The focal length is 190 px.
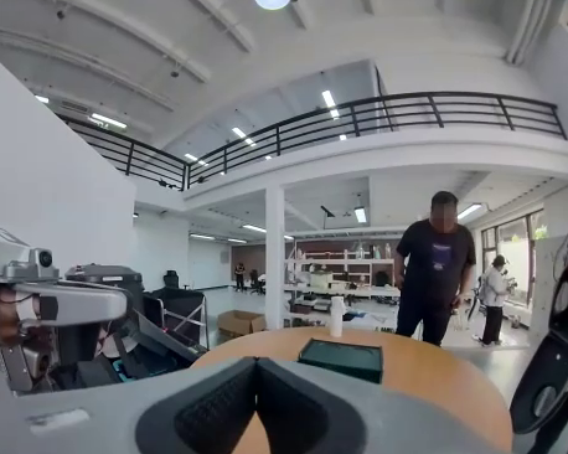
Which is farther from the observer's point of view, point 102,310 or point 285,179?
point 285,179

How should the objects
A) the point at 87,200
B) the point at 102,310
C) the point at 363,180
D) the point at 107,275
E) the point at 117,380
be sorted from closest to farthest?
the point at 102,310 → the point at 117,380 → the point at 107,275 → the point at 87,200 → the point at 363,180

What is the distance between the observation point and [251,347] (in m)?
0.637

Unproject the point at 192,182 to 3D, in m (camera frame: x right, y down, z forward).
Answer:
(-1.998, -1.041, 3.902)

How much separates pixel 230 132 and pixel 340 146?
3634 mm

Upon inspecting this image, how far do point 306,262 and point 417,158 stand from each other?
78.28 inches

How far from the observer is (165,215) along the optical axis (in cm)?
416.1

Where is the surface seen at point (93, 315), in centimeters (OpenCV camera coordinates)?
(-14.7, 6.3, 9.0)

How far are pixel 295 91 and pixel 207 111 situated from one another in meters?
1.991

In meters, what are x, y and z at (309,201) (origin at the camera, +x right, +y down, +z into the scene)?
(0.535, -0.538, 4.000)

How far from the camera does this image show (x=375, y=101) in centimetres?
259.0

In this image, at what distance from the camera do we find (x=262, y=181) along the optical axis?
2946 millimetres

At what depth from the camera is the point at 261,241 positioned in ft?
17.628

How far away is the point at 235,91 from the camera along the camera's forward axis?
3.542m

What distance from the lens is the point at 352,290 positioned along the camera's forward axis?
2.350 meters

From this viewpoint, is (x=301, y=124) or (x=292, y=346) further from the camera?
(x=301, y=124)

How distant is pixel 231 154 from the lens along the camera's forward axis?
11.838 ft

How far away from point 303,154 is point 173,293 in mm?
2439

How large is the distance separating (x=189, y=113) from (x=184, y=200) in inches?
89.24

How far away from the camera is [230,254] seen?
220.47 inches

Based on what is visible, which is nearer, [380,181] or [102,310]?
[102,310]

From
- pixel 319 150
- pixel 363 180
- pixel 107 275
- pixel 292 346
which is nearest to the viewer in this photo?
pixel 292 346

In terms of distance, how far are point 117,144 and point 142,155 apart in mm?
580
